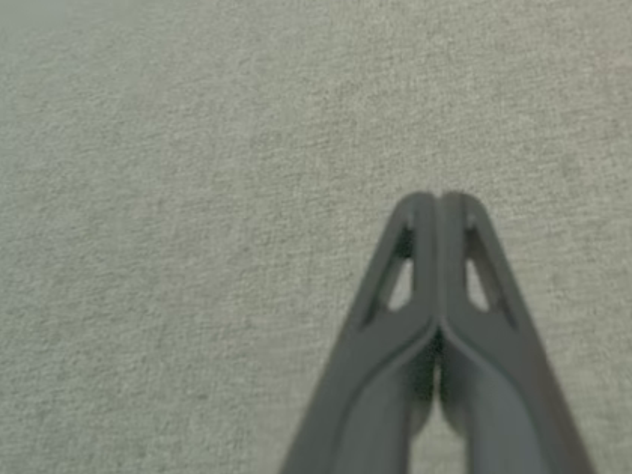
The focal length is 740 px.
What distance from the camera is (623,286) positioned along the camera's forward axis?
0.577 feet

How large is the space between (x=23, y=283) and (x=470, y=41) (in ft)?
0.566

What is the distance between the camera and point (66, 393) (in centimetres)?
22.7

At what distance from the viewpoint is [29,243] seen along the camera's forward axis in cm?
27.6

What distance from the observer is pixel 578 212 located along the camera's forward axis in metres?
0.193

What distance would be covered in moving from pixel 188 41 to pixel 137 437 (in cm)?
18.6

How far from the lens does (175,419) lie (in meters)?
0.207

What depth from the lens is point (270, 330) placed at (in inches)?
8.32

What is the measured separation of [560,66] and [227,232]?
0.394 feet

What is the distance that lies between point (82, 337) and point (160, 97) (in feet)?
0.370

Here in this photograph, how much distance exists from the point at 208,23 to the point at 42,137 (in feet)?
0.279

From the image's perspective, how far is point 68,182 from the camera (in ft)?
0.954

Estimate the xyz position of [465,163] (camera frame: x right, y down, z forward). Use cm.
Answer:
(4.5, -2.3, 22.0)

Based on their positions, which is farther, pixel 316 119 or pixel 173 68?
pixel 173 68

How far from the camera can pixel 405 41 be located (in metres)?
0.270

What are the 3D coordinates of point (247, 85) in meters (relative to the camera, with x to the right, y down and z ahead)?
(-0.026, -0.059, 0.290)

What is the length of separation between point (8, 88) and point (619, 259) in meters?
0.300

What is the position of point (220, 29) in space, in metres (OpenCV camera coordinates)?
(-0.042, -0.092, 0.330)

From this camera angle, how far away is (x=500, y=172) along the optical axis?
0.212 meters
